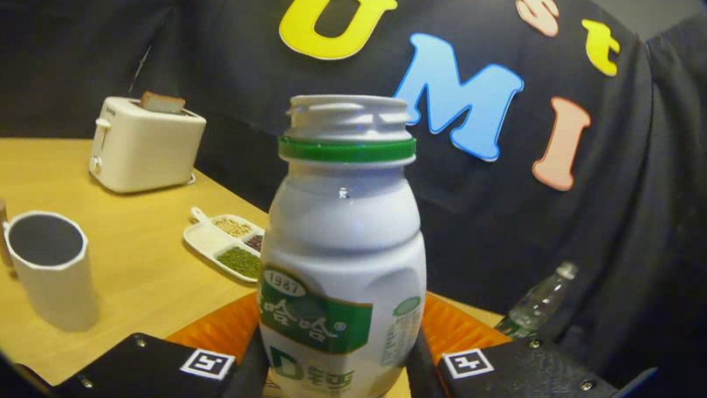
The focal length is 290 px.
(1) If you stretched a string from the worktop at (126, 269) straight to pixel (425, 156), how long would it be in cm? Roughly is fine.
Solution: 70
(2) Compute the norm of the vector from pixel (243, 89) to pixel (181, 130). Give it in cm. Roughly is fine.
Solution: 38
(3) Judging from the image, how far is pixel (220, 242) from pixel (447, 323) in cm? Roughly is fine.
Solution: 41
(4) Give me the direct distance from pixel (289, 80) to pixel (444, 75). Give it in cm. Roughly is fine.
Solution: 45
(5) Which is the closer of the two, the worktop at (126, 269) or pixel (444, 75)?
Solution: worktop at (126, 269)
